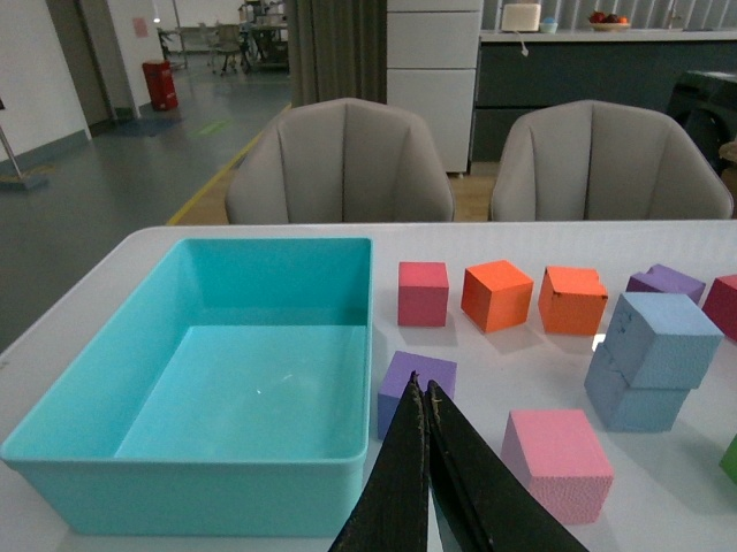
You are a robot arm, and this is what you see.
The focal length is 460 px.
> How far back from the lens is point [666, 409]?
A: 33 inches
B: 16 inches
B
> What's the z-distance of point [399, 359] from the camera?
A: 17 inches
B: 70 inches
C: 34 inches
A
> What distance separates point [629, 435] from the camera?
A: 17 inches
B: 26 inches
C: 11 inches
A
> Measure the straight-line distance from point [675, 237] to point [666, 409].
A: 9 inches
B: 20 inches
B
